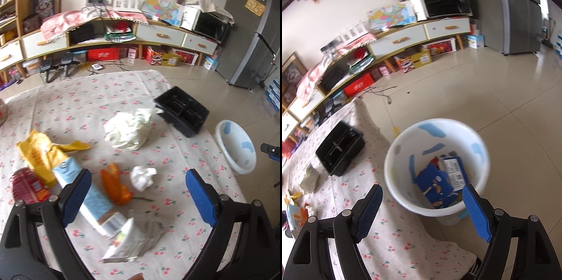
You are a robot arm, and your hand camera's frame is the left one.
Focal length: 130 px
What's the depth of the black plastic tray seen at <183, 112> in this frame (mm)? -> approx. 293mm
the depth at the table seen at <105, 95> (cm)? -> approx. 30.2cm
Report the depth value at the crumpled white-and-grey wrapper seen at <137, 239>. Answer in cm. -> approx. 12.6cm
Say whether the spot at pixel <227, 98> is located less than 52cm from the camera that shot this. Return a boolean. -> false
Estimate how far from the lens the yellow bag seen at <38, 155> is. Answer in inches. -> approx. 7.2in
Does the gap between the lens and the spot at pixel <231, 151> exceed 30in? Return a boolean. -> false
